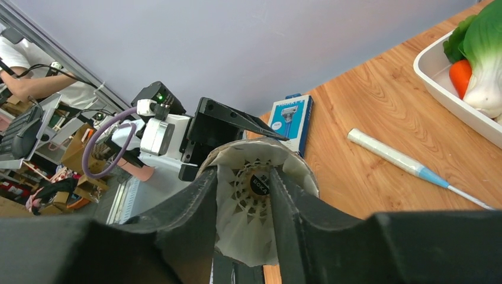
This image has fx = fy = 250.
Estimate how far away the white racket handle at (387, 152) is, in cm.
48.8
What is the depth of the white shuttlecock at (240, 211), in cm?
12.5
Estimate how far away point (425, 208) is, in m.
0.419
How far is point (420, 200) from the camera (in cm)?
43.1
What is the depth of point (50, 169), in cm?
382.5
